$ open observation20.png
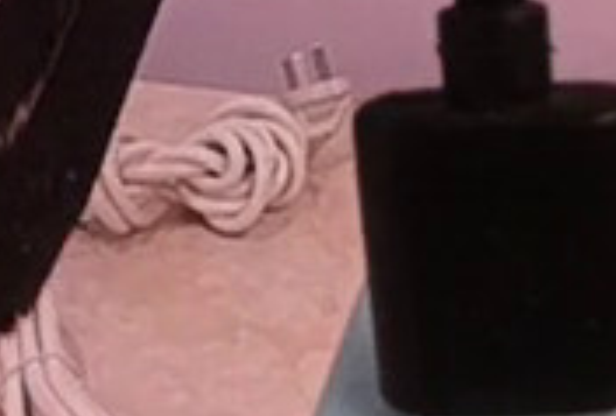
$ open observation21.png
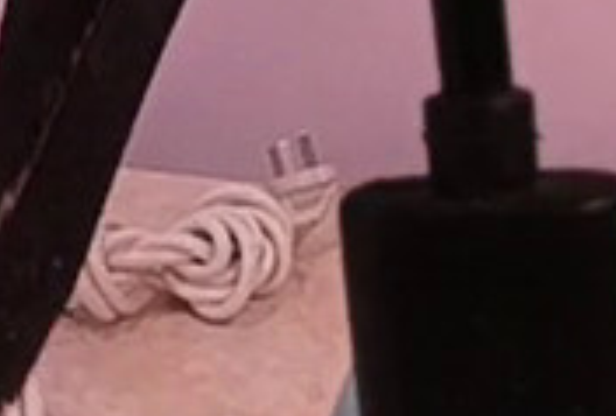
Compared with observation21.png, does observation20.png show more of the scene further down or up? down
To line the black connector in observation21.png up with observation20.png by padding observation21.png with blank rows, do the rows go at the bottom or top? bottom
